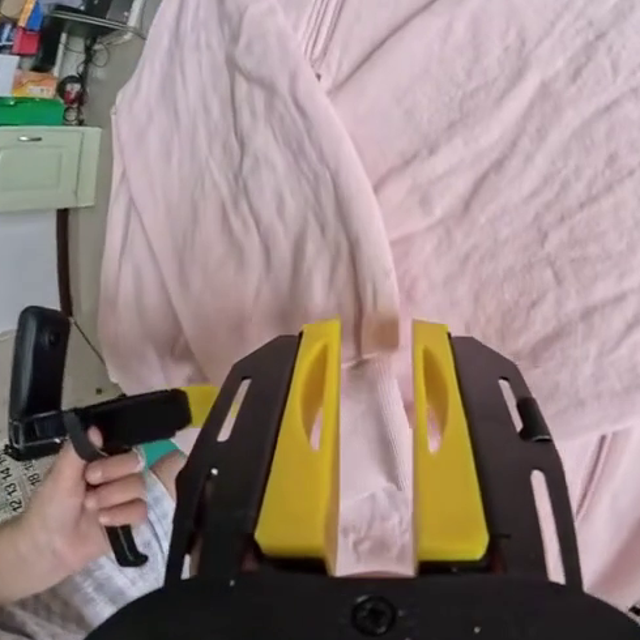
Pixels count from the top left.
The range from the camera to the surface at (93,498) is 0.207 metres.
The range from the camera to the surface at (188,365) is 0.290 metres.
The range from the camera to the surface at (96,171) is 1.478 metres.
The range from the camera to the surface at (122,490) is 0.211 metres.
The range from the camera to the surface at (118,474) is 0.211 metres.
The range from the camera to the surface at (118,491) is 0.210 metres.
